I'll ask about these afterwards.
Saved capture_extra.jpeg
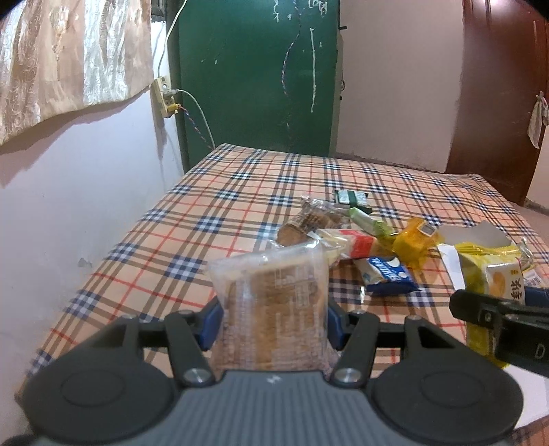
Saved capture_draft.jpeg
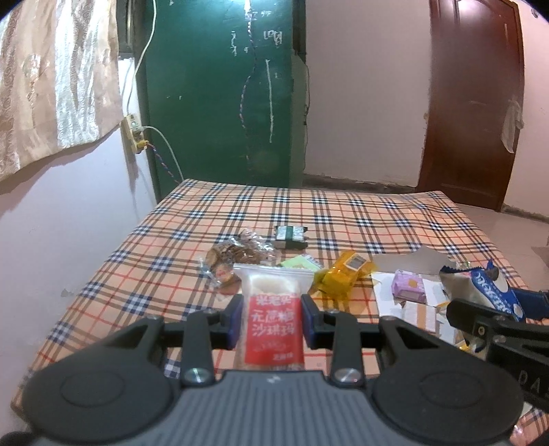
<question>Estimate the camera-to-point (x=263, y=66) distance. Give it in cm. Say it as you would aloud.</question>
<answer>Seventy-one centimetres</answer>
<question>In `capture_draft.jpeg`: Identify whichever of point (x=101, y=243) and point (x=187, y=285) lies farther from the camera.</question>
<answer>Point (x=101, y=243)</answer>
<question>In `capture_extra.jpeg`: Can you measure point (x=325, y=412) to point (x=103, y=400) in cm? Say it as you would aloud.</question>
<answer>Five centimetres</answer>
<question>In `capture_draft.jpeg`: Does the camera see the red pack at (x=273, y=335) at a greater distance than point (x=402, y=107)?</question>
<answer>No</answer>
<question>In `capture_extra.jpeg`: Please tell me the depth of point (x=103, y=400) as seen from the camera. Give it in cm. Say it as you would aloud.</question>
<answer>Four centimetres</answer>
